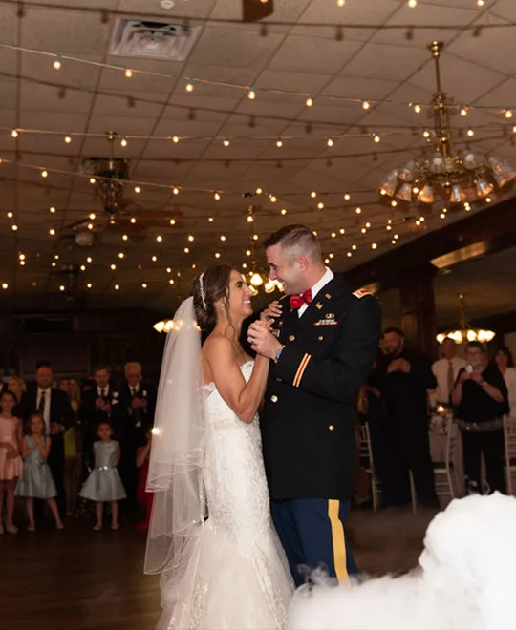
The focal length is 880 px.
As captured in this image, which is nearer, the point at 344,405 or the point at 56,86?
the point at 344,405

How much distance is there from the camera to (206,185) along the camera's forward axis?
8.71 metres

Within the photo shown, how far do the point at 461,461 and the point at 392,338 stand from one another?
187 centimetres

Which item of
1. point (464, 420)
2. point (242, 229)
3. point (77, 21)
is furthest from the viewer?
point (242, 229)

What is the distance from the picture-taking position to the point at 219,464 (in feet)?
10.0

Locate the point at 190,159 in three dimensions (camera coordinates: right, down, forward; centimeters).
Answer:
(-61, -142, 798)

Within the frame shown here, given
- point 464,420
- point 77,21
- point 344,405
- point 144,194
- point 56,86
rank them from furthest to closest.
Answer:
point 144,194 > point 464,420 > point 56,86 > point 77,21 > point 344,405

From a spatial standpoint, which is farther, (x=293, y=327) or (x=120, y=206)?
(x=120, y=206)

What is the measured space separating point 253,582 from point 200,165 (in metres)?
5.72

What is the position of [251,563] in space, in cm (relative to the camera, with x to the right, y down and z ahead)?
(-2, 85, 298)

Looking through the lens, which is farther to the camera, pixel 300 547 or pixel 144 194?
pixel 144 194

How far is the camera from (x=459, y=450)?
8.24m

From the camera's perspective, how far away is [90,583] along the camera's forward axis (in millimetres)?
4996

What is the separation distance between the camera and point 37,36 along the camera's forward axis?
540 centimetres

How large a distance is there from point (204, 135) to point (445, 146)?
235 centimetres

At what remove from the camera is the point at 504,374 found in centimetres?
876

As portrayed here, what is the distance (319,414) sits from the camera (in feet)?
8.88

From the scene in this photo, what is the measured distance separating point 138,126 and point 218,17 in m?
1.98

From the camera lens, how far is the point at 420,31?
554cm

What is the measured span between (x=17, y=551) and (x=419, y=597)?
586 cm

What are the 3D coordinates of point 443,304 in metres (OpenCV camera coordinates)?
(3.53, -0.21, 16.64)

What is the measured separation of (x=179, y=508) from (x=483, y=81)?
431 cm

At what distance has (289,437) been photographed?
2.73 metres
